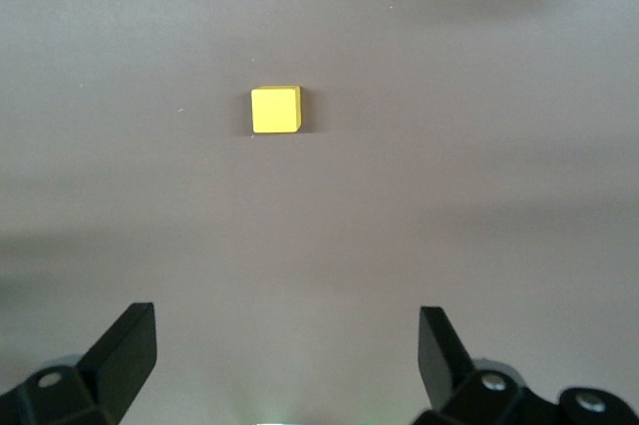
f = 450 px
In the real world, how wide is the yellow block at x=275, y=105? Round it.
Approx. 5 centimetres.
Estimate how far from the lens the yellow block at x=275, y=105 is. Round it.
Approx. 50 centimetres.
